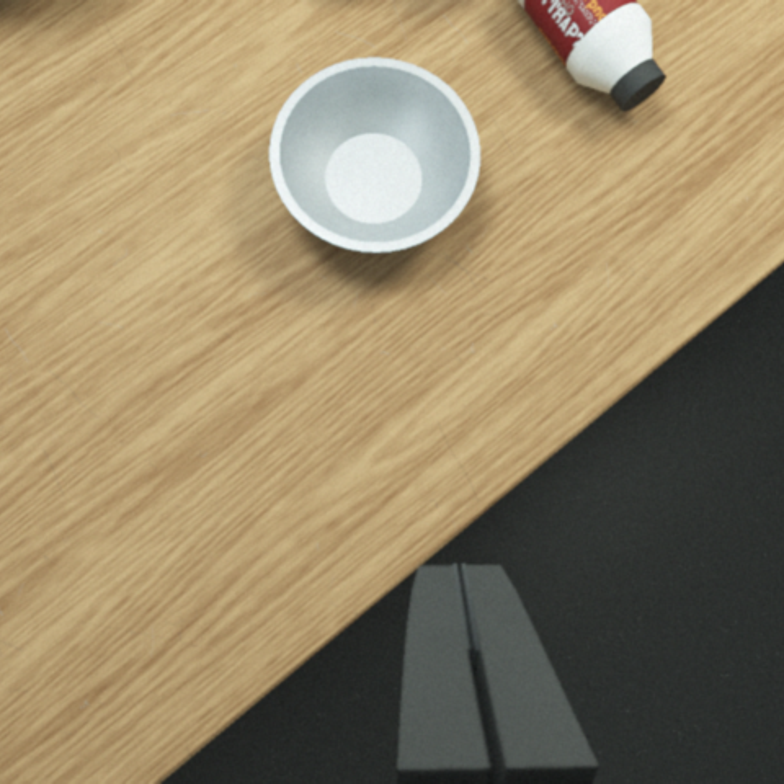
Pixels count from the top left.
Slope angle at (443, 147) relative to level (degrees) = 45
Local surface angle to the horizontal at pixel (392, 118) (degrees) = 39
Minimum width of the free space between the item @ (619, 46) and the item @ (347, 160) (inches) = 3.1
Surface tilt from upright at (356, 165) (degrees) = 90
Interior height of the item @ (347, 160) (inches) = 1.2
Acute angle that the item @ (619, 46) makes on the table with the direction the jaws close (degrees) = 60
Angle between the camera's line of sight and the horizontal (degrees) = 79
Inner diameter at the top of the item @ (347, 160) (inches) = 4.3
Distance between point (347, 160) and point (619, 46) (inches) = 6.7
